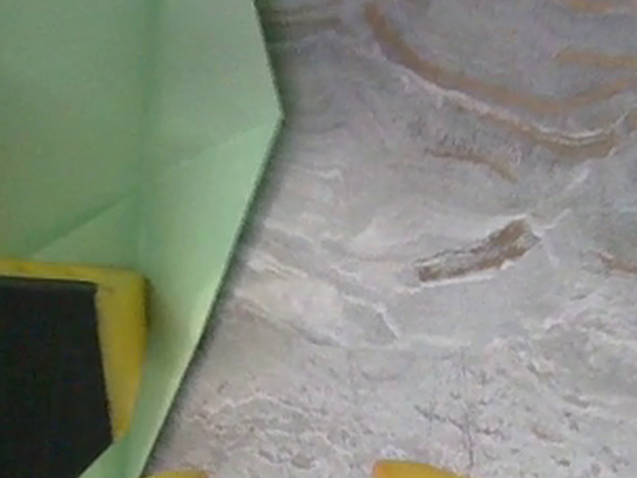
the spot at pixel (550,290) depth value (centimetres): 13.3
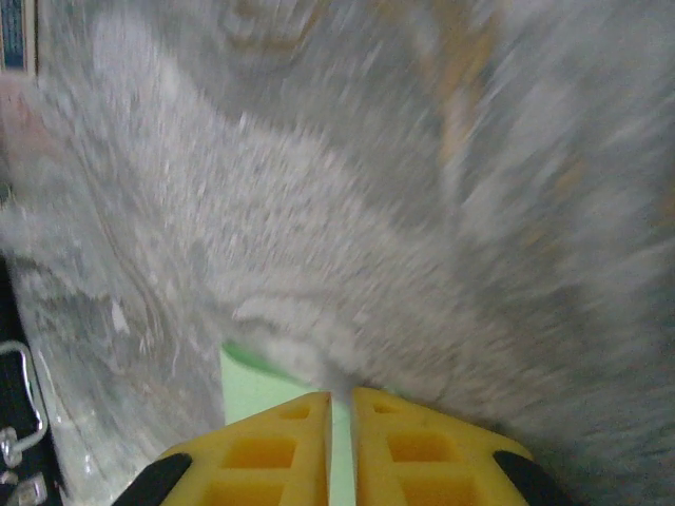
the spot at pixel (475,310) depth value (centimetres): 7.1
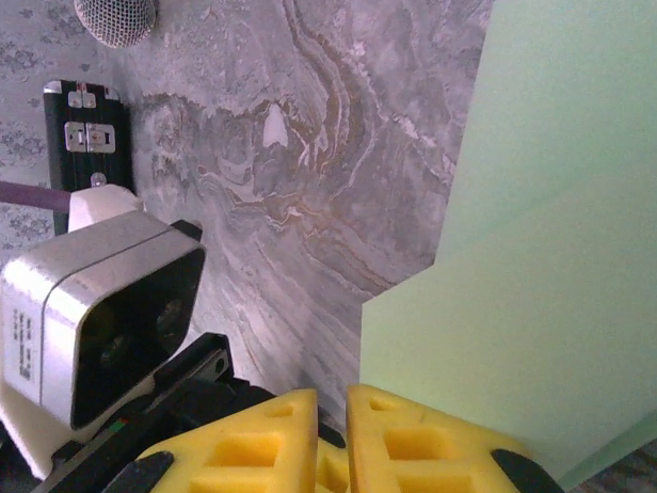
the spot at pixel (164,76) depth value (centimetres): 30.3
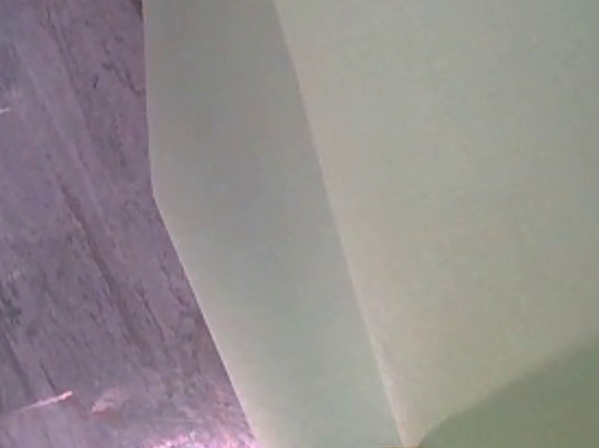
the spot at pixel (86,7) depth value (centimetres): 15.1
